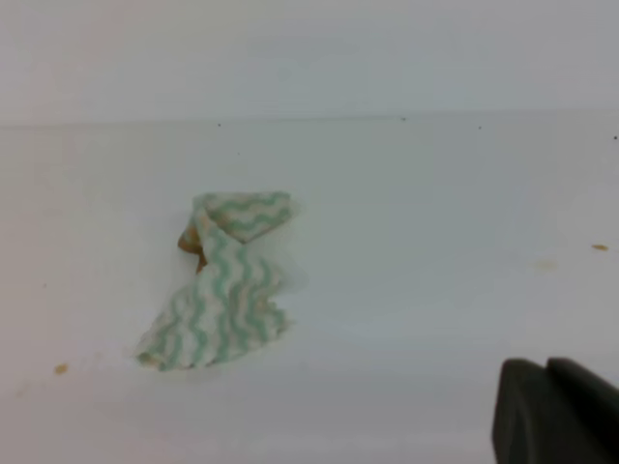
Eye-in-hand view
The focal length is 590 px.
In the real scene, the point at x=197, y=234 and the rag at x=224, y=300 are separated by 7.8 cm, point to point.
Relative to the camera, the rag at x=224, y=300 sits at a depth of 36.5 cm.
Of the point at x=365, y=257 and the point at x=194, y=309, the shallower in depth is the point at x=194, y=309.
